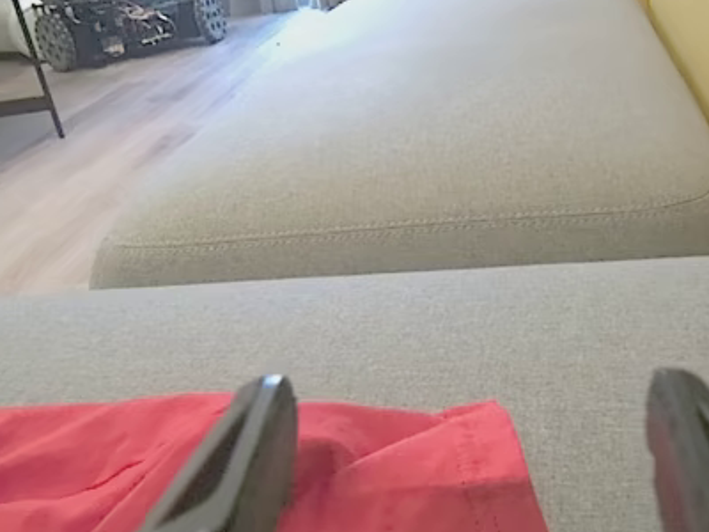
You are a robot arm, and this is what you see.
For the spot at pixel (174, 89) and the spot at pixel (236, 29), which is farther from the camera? spot at pixel (236, 29)
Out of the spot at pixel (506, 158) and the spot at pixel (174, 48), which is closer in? spot at pixel (506, 158)
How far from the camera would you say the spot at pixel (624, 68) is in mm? 939
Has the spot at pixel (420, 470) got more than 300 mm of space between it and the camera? Nope
